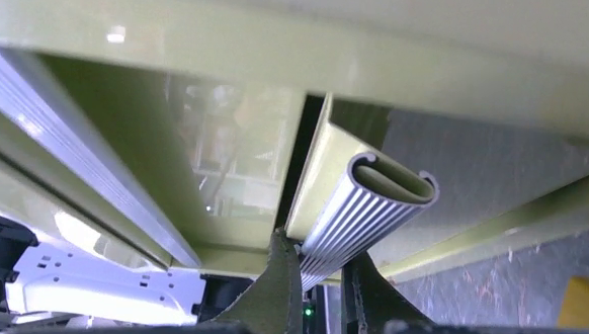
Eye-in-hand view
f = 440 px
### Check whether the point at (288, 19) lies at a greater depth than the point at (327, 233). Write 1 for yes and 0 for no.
0

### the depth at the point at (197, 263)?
272 mm.

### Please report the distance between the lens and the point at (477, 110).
59 mm.

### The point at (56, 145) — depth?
97 mm.

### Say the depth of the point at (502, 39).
49 mm.

